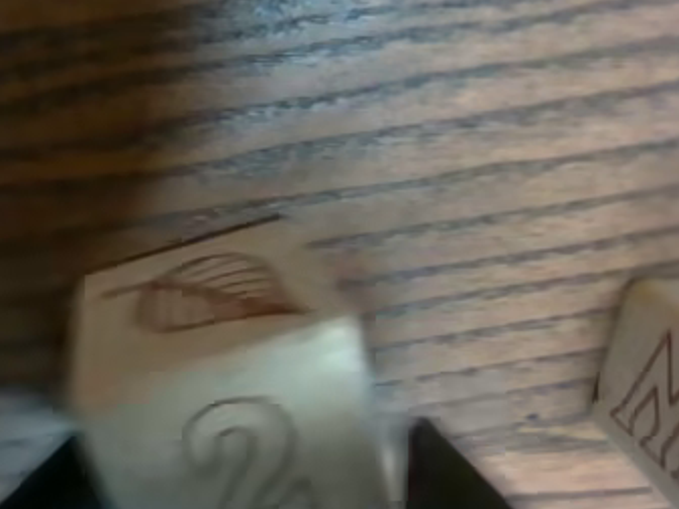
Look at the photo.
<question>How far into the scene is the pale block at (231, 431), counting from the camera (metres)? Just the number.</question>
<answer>0.074</answer>
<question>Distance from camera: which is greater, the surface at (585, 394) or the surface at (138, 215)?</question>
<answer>surface at (585, 394)</answer>
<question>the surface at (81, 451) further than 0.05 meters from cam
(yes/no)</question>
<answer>yes</answer>
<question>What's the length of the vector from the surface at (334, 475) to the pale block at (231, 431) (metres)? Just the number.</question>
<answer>0.014</answer>
